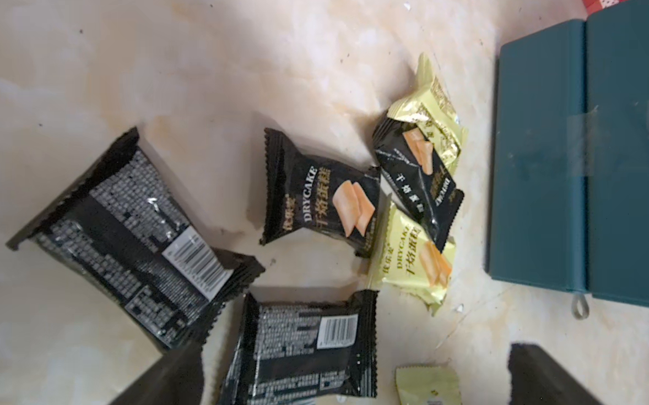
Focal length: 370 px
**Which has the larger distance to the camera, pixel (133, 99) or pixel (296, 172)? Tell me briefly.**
Given pixel (133, 99) and pixel (296, 172), the farther one from the lens is pixel (296, 172).

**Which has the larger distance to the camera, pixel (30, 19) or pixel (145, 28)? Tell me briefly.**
Given pixel (30, 19) and pixel (145, 28), the farther one from the lens is pixel (145, 28).

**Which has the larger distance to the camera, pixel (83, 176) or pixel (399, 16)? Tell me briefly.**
Given pixel (83, 176) and pixel (399, 16), the farther one from the lens is pixel (399, 16).

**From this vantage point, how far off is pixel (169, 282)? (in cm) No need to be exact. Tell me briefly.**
Looking through the camera, pixel (169, 282) is about 16 cm away.

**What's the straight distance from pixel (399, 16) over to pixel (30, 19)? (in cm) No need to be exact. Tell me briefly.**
The distance separating pixel (399, 16) and pixel (30, 19) is roughly 21 cm.

